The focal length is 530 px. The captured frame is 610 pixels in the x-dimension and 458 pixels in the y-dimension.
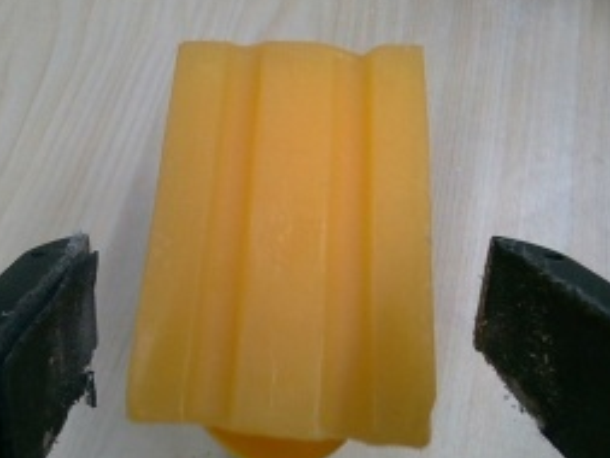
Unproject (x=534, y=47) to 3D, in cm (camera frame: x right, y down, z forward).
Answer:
(10.7, -8.6, 26.2)

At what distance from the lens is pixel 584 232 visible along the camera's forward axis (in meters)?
0.230

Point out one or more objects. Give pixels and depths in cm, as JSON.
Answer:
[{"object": "orange block", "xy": [285, 239], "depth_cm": 13.0}]

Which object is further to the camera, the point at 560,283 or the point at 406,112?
the point at 406,112

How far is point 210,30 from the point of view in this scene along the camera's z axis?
26.0 centimetres

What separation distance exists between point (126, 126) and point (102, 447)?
14.1 cm

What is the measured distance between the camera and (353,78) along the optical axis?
149 mm

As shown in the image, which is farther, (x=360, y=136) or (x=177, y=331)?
(x=360, y=136)

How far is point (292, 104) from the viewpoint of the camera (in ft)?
0.470

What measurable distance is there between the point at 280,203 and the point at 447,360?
0.370 feet

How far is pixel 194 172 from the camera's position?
13.5 cm

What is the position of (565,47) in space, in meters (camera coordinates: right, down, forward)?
(0.121, -0.086, 0.263)

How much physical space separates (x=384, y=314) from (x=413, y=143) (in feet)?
0.152

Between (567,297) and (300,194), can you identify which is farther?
(300,194)

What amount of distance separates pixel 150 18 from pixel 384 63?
0.164 metres

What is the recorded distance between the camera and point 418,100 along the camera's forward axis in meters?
0.146

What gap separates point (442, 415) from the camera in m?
0.202

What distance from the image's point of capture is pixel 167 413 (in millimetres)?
116
